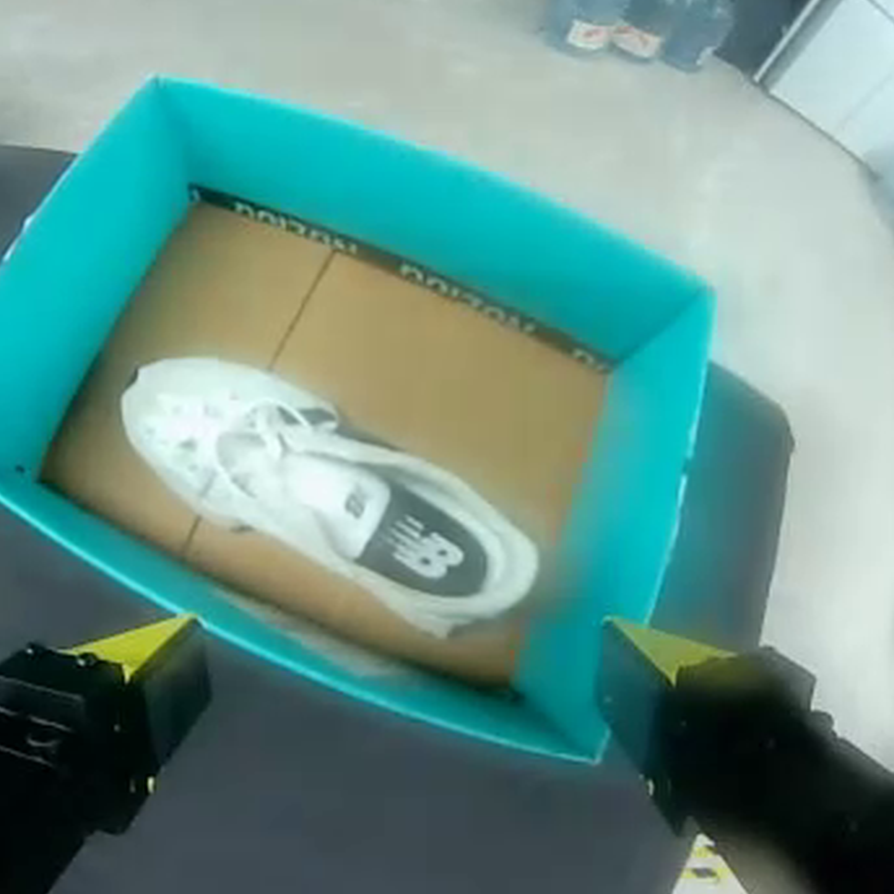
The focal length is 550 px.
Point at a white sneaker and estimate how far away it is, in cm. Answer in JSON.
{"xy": [245, 445], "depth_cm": 30.9}
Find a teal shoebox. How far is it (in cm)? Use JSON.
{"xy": [521, 253], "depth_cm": 35.2}
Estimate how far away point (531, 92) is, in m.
1.554
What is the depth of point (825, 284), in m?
1.513
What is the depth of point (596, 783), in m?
0.354
